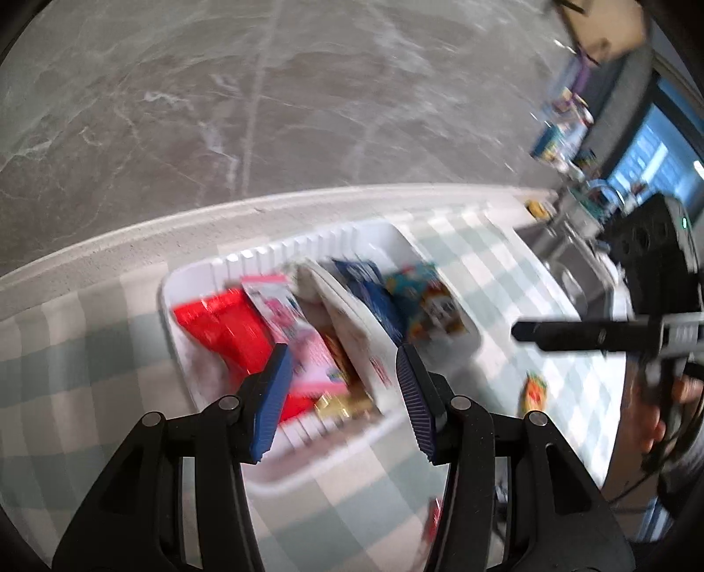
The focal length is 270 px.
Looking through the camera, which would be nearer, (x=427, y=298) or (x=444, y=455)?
(x=444, y=455)

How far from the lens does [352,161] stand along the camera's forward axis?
0.913 feet

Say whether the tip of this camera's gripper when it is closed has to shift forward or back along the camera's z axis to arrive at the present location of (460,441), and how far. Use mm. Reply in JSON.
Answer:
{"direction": "back", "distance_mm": 69}

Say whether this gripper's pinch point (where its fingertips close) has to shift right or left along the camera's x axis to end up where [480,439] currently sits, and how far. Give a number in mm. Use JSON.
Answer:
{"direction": "right", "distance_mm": 37}

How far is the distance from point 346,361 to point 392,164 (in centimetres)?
23.9

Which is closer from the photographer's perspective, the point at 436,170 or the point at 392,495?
the point at 392,495

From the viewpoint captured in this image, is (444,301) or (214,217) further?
(444,301)

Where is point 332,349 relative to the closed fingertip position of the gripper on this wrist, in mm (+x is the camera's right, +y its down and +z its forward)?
(-9, 19, 90)

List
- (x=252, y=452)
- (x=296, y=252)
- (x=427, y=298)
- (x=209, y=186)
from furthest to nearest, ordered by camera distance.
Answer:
(x=296, y=252)
(x=427, y=298)
(x=209, y=186)
(x=252, y=452)

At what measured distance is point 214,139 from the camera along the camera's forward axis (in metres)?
0.177

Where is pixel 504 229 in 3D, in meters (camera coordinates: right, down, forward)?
(0.361, -0.122, 0.527)

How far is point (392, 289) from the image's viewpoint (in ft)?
0.878

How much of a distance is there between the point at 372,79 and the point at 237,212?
180 mm

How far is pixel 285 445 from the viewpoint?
0.591 ft

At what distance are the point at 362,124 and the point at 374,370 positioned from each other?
0.752ft

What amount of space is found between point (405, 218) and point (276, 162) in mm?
216

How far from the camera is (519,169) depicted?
0.518m

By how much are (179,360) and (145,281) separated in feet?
0.328

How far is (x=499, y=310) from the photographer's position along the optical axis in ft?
1.150

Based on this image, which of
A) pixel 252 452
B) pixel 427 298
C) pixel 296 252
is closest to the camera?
pixel 252 452

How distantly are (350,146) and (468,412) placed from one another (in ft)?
0.864

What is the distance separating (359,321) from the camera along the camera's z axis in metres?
0.212

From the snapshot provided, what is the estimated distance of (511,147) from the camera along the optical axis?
0.416 meters

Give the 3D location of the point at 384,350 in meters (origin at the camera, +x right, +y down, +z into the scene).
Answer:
(0.031, 0.052, 0.207)

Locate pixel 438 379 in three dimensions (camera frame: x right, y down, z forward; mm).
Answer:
(34, 35, 91)

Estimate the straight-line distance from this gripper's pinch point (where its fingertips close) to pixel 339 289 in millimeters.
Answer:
103

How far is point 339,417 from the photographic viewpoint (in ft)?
0.675
